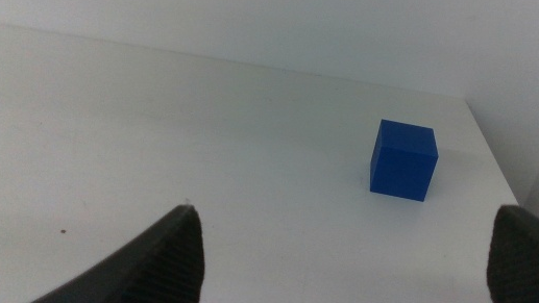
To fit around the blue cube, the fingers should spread 0.05 m.
